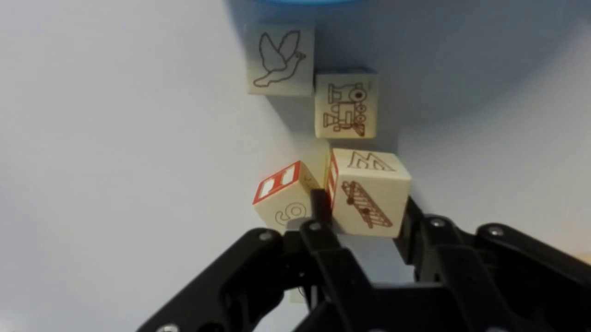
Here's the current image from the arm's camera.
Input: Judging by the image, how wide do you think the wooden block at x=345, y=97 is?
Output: Something like 2.9 cm.
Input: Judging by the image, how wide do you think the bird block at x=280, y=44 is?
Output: Something like 3.0 cm.
